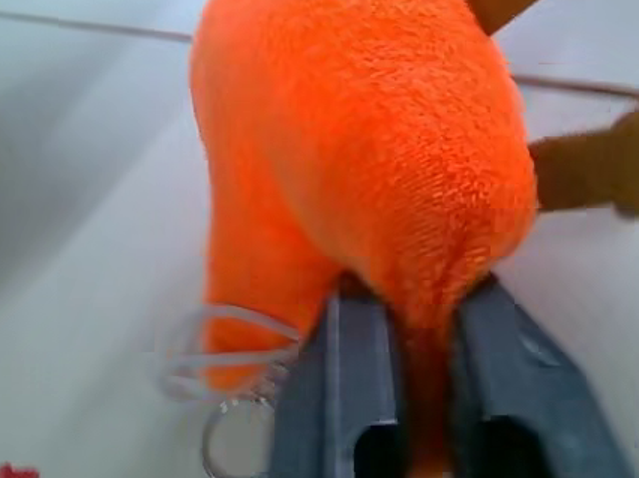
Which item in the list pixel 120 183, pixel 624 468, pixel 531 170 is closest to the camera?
pixel 624 468

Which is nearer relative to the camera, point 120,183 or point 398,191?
point 398,191

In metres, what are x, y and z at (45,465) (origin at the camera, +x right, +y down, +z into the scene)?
(-0.055, 0.046, 0.122)

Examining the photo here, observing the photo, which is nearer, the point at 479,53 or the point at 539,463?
the point at 539,463

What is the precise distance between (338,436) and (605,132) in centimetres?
6.1

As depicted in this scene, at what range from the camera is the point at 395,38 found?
0.084 metres

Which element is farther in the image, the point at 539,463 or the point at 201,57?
the point at 201,57

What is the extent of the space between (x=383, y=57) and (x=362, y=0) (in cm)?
1.2

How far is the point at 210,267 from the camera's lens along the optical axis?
11.5cm

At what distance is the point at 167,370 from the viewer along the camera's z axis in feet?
0.411

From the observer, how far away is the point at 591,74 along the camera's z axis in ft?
0.433

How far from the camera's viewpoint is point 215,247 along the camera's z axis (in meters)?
0.114

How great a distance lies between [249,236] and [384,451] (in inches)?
1.99

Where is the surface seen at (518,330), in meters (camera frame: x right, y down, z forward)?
(0.024, 0.011, 0.070)

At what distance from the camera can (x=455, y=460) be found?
7.1 cm

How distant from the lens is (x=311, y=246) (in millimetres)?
94

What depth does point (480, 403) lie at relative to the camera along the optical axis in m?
0.062

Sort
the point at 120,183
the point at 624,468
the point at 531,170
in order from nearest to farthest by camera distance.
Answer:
the point at 624,468 < the point at 531,170 < the point at 120,183

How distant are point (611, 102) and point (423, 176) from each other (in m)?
0.080

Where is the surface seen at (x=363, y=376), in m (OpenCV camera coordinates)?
(0.005, 0.015, 0.067)

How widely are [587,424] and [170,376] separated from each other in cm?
8.7

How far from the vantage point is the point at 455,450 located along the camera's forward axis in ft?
0.231
